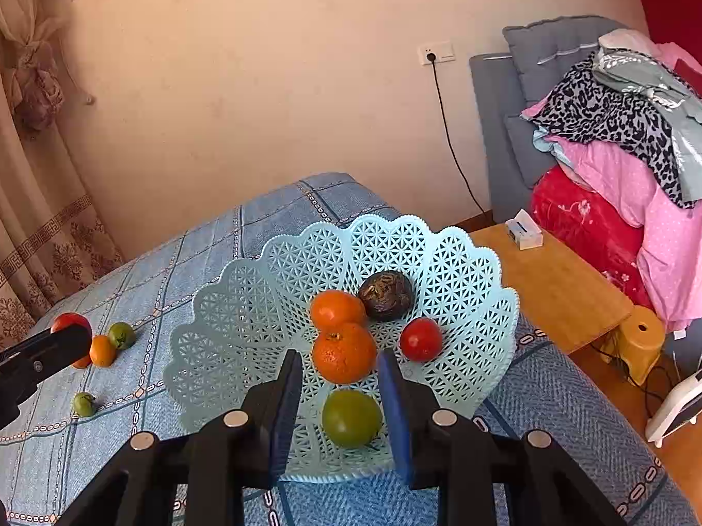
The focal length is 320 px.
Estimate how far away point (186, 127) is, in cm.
97.5
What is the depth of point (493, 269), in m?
0.17
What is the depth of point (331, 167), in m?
1.21
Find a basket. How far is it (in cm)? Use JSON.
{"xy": [240, 309], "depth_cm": 24.0}
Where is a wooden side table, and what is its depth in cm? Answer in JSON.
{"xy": [549, 288], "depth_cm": 75.5}
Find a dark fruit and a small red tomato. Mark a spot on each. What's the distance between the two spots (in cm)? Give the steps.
Dark fruit: at (387, 288), depth ≈ 22.3 cm
Small red tomato: at (420, 338), depth ≈ 18.4 cm
Difference across the image ≈ 3.3 cm
Depth difference = 22.3 − 18.4 = 3.9 cm
Distance = √(difference across the image² + depth difference²) = √(3.3² + 3.9²) = 5.1 cm
